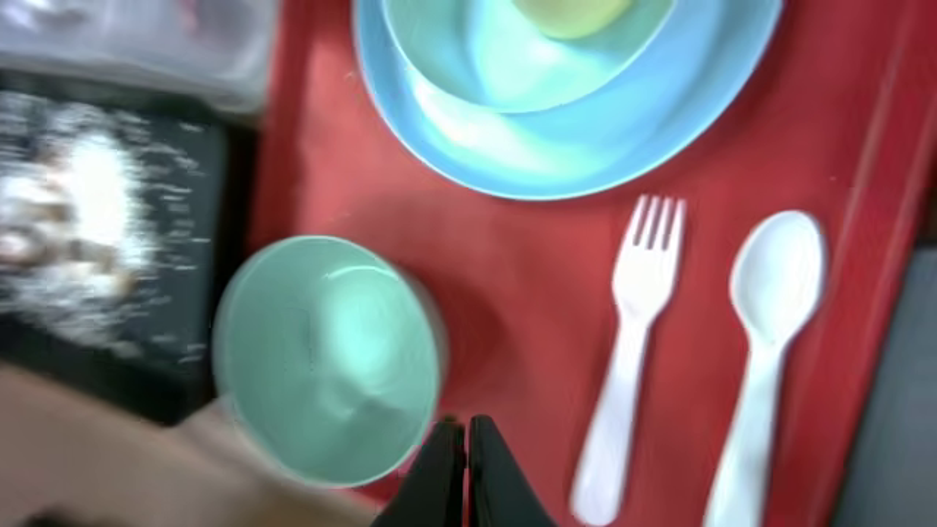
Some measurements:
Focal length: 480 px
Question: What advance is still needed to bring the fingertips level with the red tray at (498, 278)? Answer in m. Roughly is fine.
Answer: 0.14

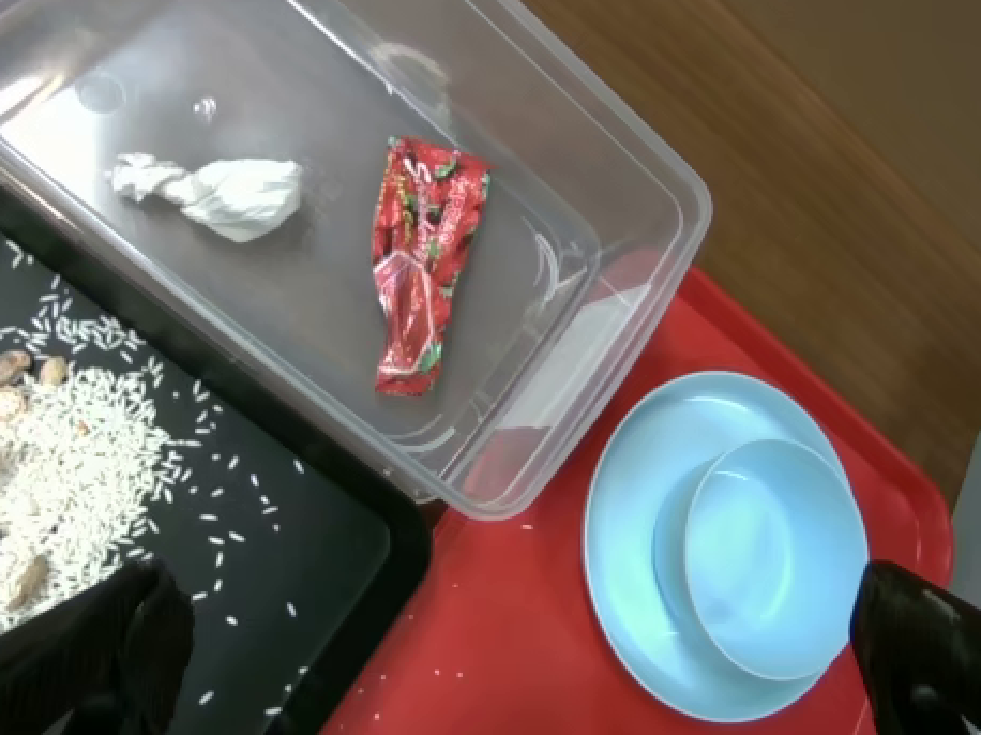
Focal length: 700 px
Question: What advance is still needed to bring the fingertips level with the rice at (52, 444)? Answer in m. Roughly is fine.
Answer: 0.17

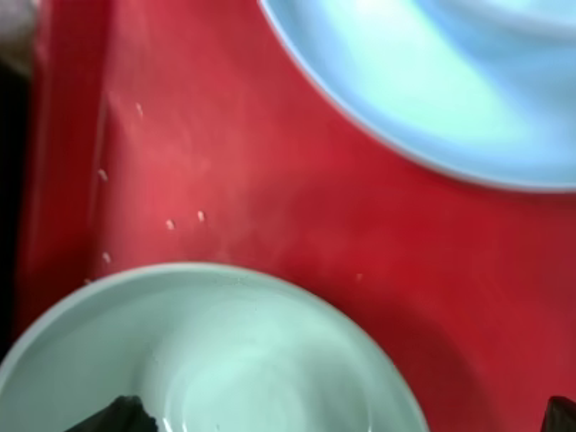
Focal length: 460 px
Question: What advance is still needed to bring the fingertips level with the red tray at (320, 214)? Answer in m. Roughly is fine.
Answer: 0.07

